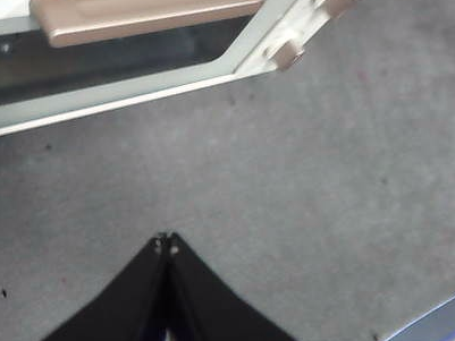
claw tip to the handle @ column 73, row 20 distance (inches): 6.7
